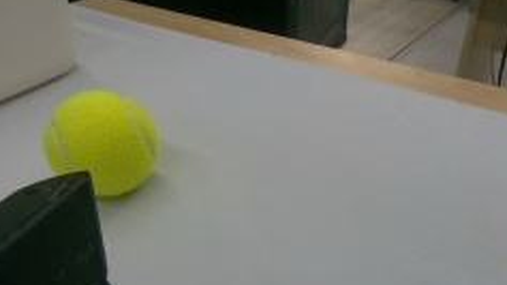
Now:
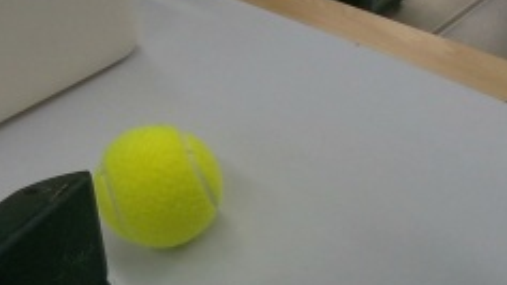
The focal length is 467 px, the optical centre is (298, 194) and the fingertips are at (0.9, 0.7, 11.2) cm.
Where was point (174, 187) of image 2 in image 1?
[116, 131]
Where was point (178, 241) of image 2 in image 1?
[120, 189]
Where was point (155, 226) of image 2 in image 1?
[100, 164]
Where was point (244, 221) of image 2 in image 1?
[182, 180]
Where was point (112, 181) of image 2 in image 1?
[61, 128]
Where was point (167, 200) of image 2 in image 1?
[111, 141]
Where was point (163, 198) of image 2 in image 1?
[107, 140]
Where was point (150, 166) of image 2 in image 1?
[95, 113]
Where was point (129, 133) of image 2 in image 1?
[75, 95]
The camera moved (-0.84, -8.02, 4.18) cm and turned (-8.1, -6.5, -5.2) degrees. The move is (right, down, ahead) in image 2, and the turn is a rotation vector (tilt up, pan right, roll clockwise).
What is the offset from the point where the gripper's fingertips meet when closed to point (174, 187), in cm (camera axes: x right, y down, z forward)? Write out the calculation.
Same point in image 1: (116, 131)
Lens distortion: small
Corrected for the turn = (116, 131) rotated by (8.1, 6.5, 5.2) degrees = (179, 52)
Shift in y = 52 - 187 = -135 px
Pixels from centre = 52 - 194 = -142 px
Depth = (focal length * move down - pixels from centre * move ahead) / shift = (467 * (-8.02) - (-142) * 4.18) / (-135) = (-3745.34 - (-593.56)) / (-135) = -3151.78 / (-135) = 23.3 cm
Right of the camera = (x - centre x) * depth / focal length = (174 - 298) * 23.3 / 467 = -6.2 cm
Down from the camera = (y - centre y) * depth / focal length = (187 - 194) * 23.3 / 467 = -0.3 cm
From the fingertips = (right, down, depth) - fingertips = (-6.2, -0.3, 23.3) - (0.9, 0.7, 11.2) = (-7.1, -1.0, 12.1) cm
If I closed now, would that point be between the fingertips? no
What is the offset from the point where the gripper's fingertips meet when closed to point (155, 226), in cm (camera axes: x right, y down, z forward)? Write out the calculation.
Same point in image 1: (100, 164)
Lens distortion: small
Corrected for the turn = (100, 164) rotated by (8.1, 6.5, 5.2) degrees = (163, 84)
Shift in y = 84 - 226 = -142 px
Pixels from centre = 84 - 194 = -110 px
Depth = (focal length * move down - pixels from centre * move ahead) / shift = (467 * (-8.02) - (-110) * 4.18) / (-142) = (-3745.34 - (-459.8)) / (-142) = -3285.54 / (-142) = 23.1 cm
Right of the camera = (x - centre x) * depth / focal length = (155 - 298) * 23.1 / 467 = -7.1 cm
Down from the camera = (y - centre y) * depth / focal length = (226 - 194) * 23.1 / 467 = 1.6 cm
From the fingertips = (right, down, depth) - fingertips = (-7.1, 1.6, 23.1) - (0.9, 0.7, 11.2) = (-8.0, 0.9, 11.9) cm
If I closed now, would that point be between the fingertips? no
